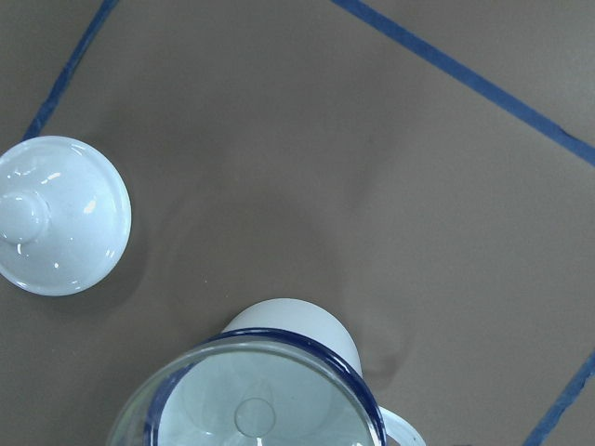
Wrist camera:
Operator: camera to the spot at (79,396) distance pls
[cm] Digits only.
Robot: 30.2
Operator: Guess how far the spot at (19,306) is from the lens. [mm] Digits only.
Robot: 306
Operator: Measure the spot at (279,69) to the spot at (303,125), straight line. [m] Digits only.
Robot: 0.041
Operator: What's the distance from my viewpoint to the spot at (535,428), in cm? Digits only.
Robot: 27.6
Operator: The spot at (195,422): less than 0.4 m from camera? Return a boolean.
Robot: True
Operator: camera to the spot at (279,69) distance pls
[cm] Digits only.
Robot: 28.4
